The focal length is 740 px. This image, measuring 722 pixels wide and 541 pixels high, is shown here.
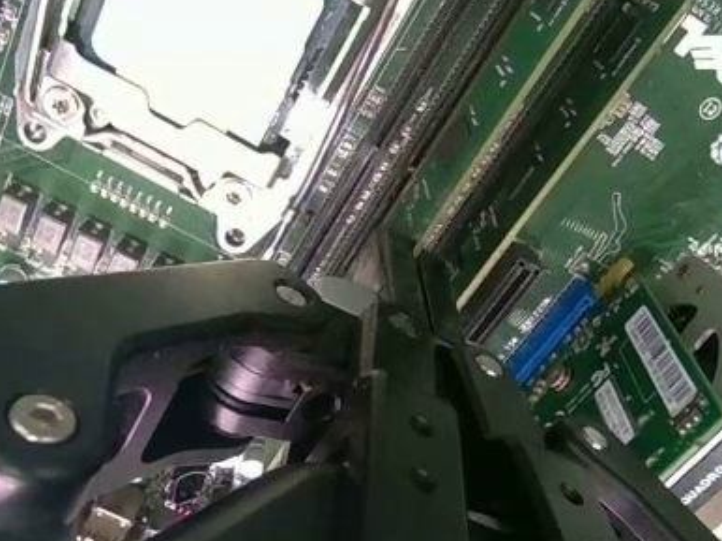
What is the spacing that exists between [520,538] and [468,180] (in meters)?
0.109

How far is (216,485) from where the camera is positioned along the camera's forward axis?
0.771 ft

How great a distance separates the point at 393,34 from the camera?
171mm

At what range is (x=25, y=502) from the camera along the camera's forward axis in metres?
0.066

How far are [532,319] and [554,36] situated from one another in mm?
75

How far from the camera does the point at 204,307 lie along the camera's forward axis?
10.4cm

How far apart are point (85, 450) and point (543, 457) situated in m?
0.064

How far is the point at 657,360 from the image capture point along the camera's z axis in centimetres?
15.5

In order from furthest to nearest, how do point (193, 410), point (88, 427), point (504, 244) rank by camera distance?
point (504, 244) → point (193, 410) → point (88, 427)

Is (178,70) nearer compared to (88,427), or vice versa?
(88,427)

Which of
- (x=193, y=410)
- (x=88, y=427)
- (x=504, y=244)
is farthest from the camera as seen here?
(x=504, y=244)

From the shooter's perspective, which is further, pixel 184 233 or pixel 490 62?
pixel 184 233

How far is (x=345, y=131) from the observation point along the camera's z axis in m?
0.182

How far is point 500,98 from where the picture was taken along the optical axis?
176 millimetres

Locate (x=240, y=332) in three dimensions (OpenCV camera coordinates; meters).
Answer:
(-0.018, 0.009, 0.108)

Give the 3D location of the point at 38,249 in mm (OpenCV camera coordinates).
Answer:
(-89, -6, 202)

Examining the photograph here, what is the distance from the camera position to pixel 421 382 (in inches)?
4.64

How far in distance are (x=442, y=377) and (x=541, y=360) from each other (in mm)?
78

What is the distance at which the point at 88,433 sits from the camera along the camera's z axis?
2.87 inches

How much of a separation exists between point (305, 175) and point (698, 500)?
11.4 cm

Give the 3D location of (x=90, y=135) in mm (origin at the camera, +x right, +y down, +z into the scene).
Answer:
(-66, -33, 183)

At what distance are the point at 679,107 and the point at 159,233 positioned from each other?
134 mm
